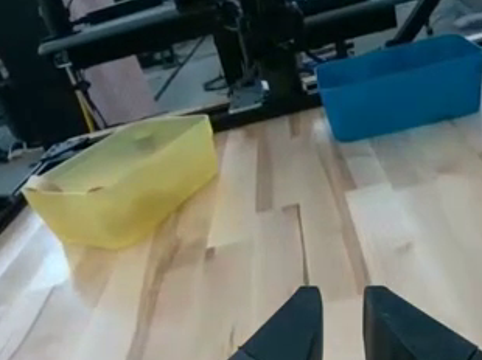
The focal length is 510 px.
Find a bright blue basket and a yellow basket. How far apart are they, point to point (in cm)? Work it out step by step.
Bright blue basket: at (397, 89), depth ≈ 55.2 cm
Yellow basket: at (108, 196), depth ≈ 46.7 cm
Gap across the image ≈ 31.0 cm
Depth gap = 55.2 − 46.7 = 8.5 cm
Straight-line distance = √(gap across the image² + depth gap²) = √(31.0² + 8.5²) = 32.1 cm
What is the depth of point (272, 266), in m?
0.399
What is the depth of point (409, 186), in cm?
45.6
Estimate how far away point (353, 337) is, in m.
0.310
